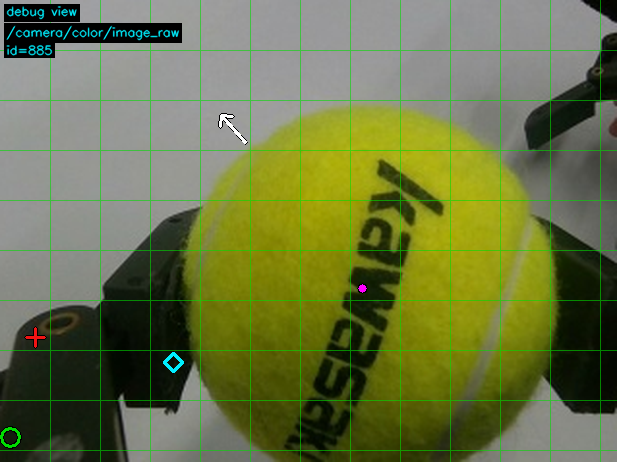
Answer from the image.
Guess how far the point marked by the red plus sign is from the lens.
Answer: 0.066 m
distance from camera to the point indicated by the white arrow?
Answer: 0.232 m
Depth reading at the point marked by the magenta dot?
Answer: 0.043 m
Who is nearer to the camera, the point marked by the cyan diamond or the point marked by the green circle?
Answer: the point marked by the green circle
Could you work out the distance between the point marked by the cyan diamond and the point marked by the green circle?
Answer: 0.032 m
